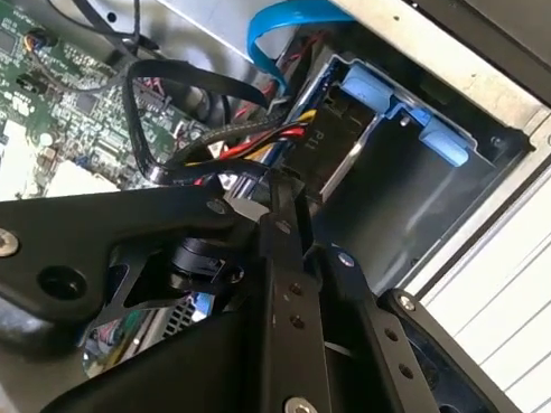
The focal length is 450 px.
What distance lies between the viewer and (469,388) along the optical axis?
9.6 centimetres

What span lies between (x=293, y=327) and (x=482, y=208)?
0.092m

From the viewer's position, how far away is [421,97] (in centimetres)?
14.5

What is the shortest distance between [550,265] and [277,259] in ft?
1.026

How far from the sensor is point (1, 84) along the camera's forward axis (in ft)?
0.956

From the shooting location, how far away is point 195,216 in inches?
4.20

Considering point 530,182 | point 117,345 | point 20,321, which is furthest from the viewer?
point 117,345

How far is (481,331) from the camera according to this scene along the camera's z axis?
363 mm

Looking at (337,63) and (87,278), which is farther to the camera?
(337,63)

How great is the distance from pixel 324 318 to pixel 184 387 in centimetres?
4.8

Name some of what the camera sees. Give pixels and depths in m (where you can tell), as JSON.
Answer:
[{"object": "blue flat cable", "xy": [271, 17]}, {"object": "dark flat slab", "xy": [339, 137], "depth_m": 0.160}]

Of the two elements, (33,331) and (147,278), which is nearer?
(33,331)

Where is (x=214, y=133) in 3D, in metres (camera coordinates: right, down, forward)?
(-0.024, -0.028, 0.172)

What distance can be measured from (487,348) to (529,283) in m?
0.069

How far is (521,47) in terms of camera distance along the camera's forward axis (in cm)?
12.3

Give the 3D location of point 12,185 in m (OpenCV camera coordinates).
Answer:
(-0.192, -0.016, 0.320)

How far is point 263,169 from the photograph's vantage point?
157mm

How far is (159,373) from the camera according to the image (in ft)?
0.231
